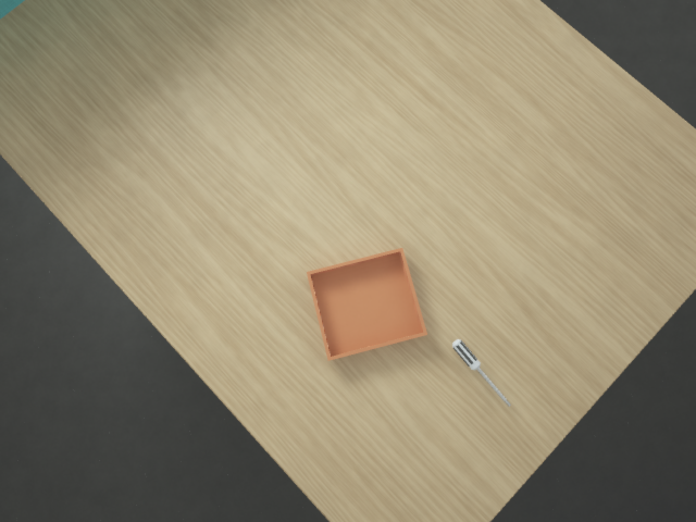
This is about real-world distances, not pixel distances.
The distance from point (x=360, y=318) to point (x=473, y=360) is 7 in.
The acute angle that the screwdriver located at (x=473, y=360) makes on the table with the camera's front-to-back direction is 39°.
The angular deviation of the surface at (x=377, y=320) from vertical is 90°.
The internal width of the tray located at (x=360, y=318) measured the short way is 5 in.
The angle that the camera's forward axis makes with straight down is 11°.
